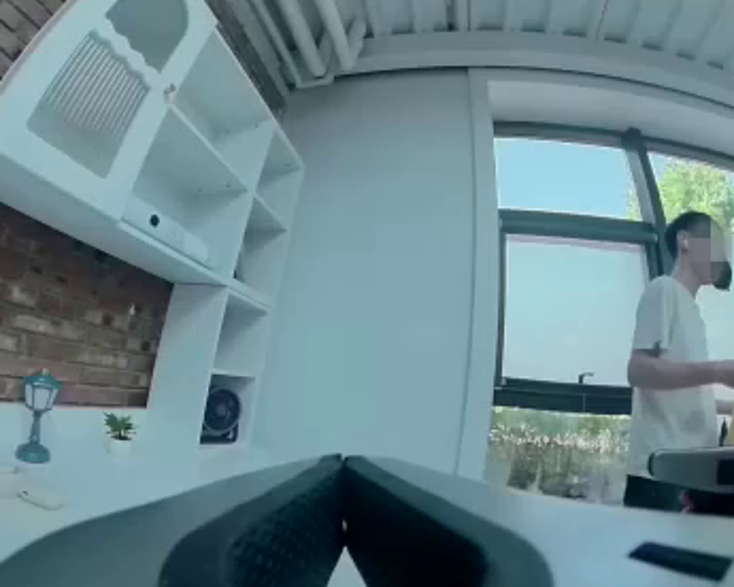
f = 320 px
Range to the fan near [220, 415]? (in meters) 0.93 m
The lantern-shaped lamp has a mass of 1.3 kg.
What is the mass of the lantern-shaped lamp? 1.3 kg
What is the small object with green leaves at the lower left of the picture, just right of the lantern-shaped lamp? A potted plant
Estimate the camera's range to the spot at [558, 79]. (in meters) 1.42 m
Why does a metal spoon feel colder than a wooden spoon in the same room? Metal conducts heat away from your hand faster than wood does.
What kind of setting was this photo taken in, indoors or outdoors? Indoors, in a room
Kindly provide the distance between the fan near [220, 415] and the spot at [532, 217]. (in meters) 1.63 m
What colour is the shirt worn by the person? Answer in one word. White
